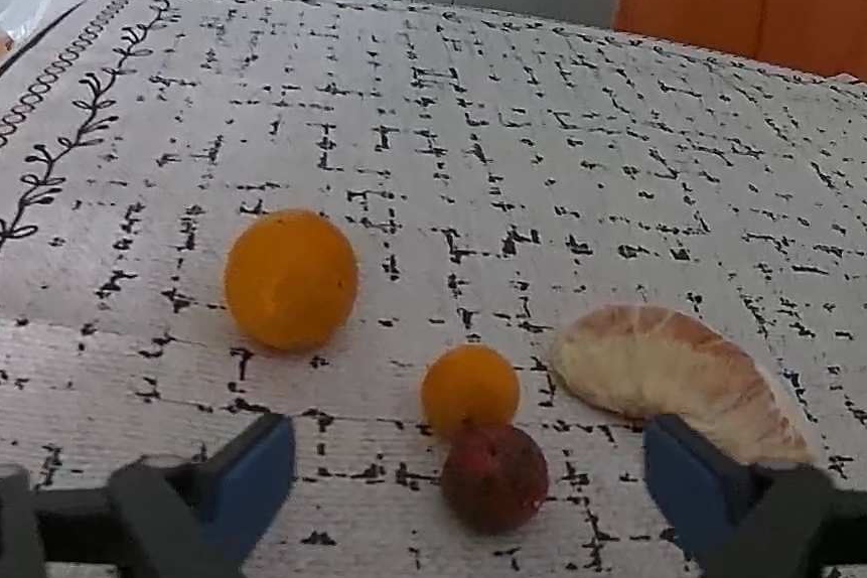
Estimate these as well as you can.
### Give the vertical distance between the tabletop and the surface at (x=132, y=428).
It's 0.0 centimeters up.

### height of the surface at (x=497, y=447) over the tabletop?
Its height is 1.7 centimeters.

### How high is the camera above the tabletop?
It's 14.7 centimeters up.

